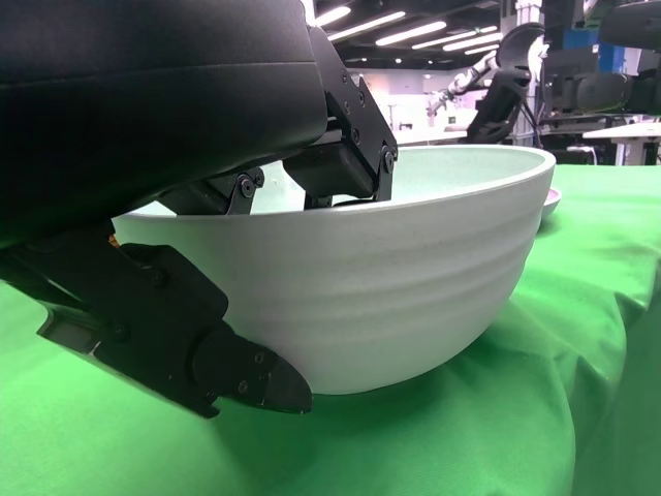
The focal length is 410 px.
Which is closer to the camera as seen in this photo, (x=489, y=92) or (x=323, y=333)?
(x=323, y=333)

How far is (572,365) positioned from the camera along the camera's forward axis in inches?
7.35

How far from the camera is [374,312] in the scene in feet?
0.452

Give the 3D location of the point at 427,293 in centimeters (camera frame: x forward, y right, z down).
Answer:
(13.5, 3.0, 1.5)

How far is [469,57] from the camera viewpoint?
17.333 ft

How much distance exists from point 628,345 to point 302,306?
0.670ft

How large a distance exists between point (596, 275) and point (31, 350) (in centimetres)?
37.6

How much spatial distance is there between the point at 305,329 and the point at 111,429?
105 mm

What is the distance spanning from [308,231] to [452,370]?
11.2cm

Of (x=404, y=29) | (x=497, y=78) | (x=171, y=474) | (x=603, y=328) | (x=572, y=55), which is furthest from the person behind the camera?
(x=404, y=29)

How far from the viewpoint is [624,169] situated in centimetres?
68.2

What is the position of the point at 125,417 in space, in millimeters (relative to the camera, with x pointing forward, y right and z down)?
(179, -95, 76)

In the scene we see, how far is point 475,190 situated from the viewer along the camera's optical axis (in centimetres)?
13.0

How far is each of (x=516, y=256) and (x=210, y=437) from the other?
0.142 meters

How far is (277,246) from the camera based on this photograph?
0.409ft

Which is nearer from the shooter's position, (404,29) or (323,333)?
(323,333)

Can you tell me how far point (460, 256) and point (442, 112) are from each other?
3146 millimetres

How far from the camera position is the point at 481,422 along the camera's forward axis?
15.6 centimetres

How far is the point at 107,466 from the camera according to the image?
15.3cm

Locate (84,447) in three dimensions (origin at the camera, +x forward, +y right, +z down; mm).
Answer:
(163, -104, 81)

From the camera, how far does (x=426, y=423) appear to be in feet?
0.522

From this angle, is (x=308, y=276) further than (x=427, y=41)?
No

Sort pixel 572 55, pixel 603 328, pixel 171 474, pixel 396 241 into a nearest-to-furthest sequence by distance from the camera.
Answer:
1. pixel 396 241
2. pixel 171 474
3. pixel 603 328
4. pixel 572 55
